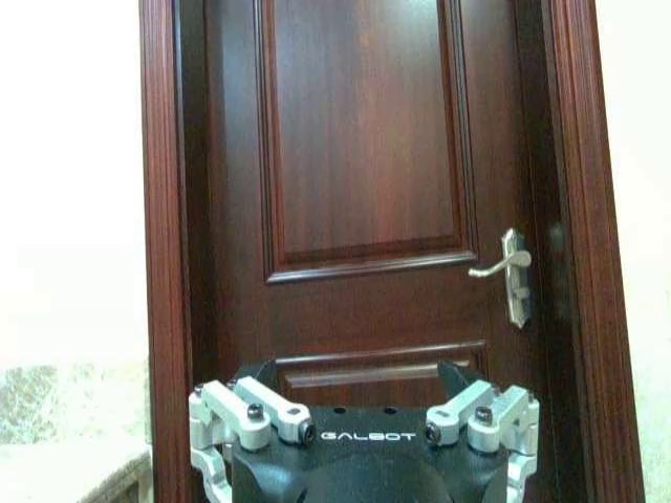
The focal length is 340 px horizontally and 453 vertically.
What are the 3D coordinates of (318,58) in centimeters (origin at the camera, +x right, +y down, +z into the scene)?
(-5.1, -32.3, 74.0)

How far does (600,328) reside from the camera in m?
0.556

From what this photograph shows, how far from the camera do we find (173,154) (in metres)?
0.630

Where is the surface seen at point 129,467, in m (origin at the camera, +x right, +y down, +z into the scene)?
(-0.345, 0.260, 0.547)

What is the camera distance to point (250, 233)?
729 mm

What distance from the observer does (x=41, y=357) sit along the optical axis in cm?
62.9

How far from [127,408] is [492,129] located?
808mm

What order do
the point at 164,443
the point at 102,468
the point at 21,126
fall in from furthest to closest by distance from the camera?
the point at 21,126 → the point at 164,443 → the point at 102,468

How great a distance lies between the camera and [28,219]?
65.9cm

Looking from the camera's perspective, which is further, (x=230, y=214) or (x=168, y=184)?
(x=230, y=214)

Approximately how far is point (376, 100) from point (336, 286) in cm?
31.0

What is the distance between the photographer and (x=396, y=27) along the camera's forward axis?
0.730 meters

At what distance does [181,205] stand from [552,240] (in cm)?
68.9

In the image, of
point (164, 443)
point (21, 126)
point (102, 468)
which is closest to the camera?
point (102, 468)

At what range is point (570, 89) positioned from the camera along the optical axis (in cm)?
58.3

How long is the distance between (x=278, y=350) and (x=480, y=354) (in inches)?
16.20

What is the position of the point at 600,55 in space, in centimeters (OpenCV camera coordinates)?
(44.0, -25.5, 57.5)

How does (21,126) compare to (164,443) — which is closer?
(164,443)

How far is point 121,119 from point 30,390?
1.351 feet

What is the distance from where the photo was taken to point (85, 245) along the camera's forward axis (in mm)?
646

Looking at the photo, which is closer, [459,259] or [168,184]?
[168,184]

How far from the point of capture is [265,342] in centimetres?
71.3

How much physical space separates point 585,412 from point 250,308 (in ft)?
2.073
